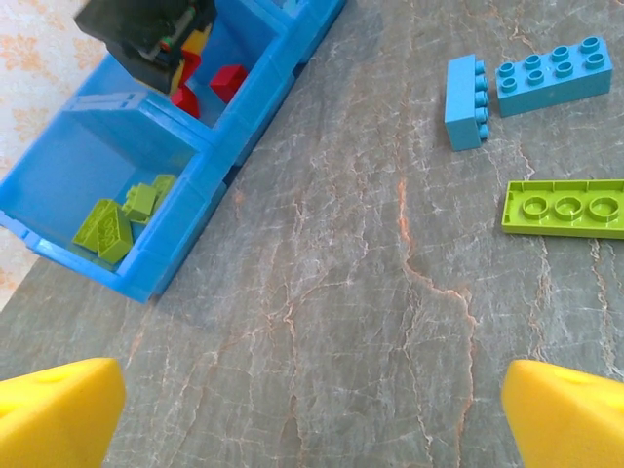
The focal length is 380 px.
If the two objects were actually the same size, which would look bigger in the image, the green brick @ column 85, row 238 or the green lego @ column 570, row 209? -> The green lego.
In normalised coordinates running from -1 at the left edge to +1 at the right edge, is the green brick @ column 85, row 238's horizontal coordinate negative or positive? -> Negative.
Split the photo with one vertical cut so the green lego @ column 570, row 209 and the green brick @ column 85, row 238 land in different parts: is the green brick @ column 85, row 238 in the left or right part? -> Left.
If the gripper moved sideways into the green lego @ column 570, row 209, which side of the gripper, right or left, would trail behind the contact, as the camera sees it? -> Left.
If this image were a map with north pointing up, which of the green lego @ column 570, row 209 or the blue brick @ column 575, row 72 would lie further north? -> The blue brick.
